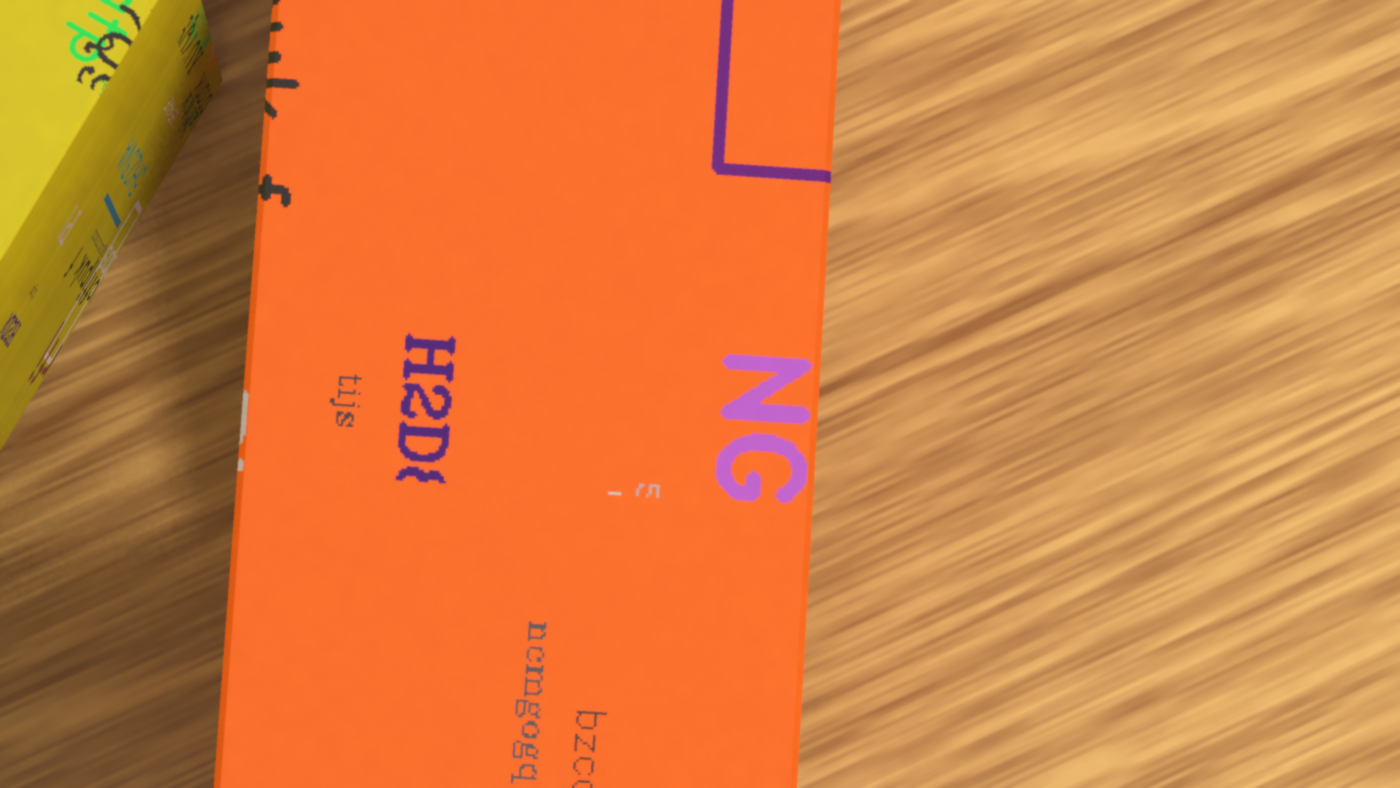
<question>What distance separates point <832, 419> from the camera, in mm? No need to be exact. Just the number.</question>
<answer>586</answer>
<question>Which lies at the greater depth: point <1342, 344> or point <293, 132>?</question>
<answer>point <1342, 344></answer>
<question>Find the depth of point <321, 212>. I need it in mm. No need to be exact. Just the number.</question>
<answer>509</answer>
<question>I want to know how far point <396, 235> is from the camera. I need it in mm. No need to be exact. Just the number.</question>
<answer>509</answer>
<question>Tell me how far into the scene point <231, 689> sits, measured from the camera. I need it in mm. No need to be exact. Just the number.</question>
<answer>500</answer>
